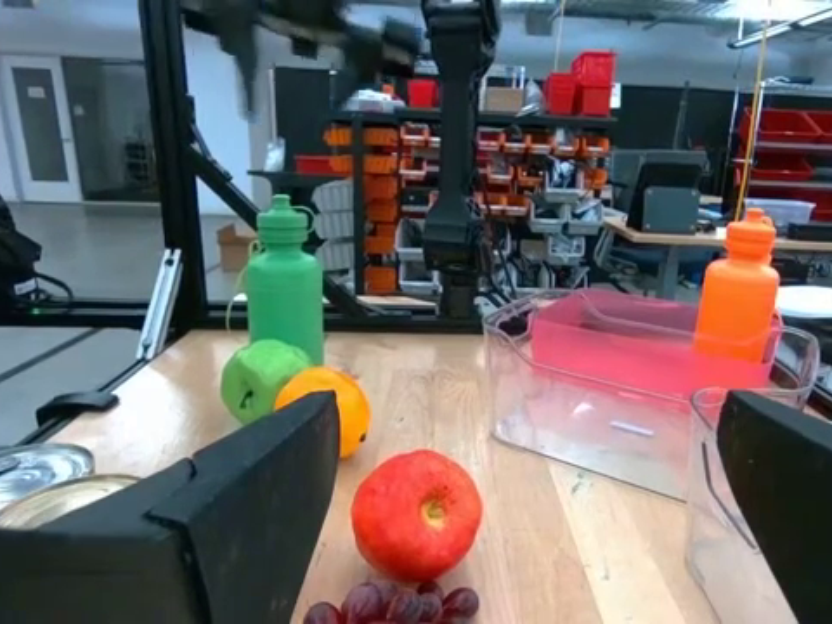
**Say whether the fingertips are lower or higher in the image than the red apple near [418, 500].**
The fingertips are higher in the image.

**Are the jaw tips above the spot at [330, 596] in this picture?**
Yes.

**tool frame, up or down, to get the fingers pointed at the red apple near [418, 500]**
Shift down.

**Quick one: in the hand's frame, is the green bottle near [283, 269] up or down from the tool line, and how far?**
Move the gripper 8.4 cm down.

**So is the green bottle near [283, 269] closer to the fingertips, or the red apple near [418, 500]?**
The red apple — that one's closer.

